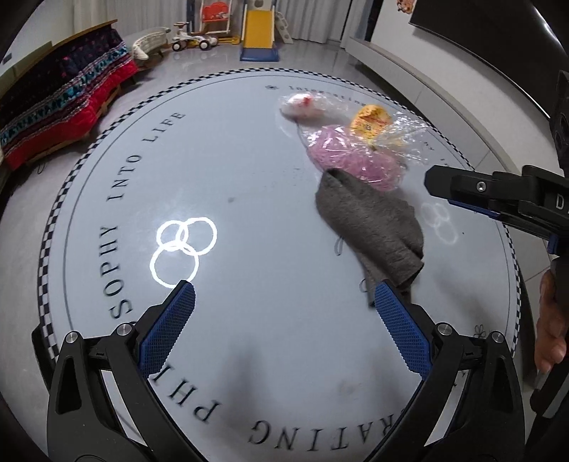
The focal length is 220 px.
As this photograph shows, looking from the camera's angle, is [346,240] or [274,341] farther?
[346,240]

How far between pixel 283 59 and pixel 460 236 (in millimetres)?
2273

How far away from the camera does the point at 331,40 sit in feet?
8.582

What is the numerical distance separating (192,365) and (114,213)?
0.584 ft

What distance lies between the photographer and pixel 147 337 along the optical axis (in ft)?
0.202

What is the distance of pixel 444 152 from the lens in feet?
1.195

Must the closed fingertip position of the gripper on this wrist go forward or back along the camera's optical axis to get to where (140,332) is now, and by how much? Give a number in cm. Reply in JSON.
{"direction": "back", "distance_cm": 6.8}

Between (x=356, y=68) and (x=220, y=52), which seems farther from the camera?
(x=356, y=68)

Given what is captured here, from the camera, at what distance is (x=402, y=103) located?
159.7cm

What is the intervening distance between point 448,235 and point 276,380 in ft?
0.890

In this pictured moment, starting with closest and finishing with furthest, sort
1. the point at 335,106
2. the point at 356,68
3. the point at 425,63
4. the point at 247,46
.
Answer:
the point at 335,106
the point at 425,63
the point at 247,46
the point at 356,68

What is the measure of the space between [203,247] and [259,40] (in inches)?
102.12

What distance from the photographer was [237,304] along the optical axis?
0.544 feet

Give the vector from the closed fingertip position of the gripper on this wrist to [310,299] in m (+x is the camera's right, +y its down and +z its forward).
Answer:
(0.020, 0.026, 0.046)

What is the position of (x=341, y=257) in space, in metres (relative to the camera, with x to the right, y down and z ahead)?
(0.052, 0.029, 0.202)

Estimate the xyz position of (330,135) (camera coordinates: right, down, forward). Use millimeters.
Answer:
(54, -111, 248)

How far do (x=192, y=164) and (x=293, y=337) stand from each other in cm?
21.5

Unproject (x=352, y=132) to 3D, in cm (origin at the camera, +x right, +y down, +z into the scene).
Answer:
(7.9, -11.3, 23.8)

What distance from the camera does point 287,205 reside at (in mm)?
225

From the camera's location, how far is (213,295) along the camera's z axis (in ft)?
0.547

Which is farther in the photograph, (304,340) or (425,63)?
(425,63)

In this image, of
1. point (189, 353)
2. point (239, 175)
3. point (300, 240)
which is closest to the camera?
point (189, 353)

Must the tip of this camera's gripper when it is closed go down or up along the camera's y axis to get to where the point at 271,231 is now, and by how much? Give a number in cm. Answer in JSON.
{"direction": "up", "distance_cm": 3.0}

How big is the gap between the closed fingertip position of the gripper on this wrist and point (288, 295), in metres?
0.051

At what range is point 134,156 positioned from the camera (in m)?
0.234

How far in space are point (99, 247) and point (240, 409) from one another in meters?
0.201

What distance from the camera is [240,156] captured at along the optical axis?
254 millimetres
